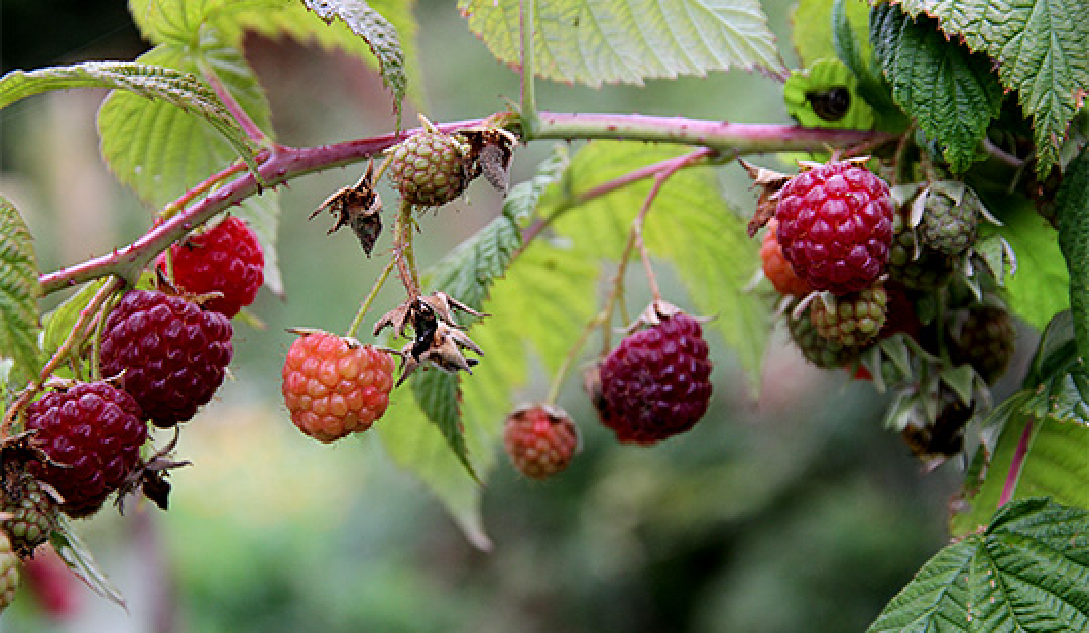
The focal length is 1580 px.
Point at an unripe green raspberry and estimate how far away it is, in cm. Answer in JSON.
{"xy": [430, 168], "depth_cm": 23.2}
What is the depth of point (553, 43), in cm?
29.1
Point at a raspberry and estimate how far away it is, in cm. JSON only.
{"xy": [166, 353], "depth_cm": 24.1}
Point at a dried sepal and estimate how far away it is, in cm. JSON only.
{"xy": [357, 210], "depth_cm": 24.0}
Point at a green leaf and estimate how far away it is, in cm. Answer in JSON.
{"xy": [186, 140], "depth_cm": 30.4}
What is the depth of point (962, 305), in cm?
27.6
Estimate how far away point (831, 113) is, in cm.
28.1
